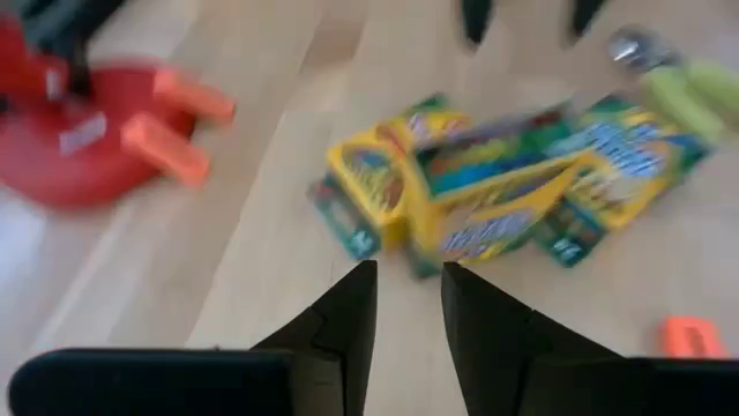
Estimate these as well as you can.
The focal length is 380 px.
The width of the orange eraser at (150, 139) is 3 cm.
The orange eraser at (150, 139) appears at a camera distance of 26 cm.
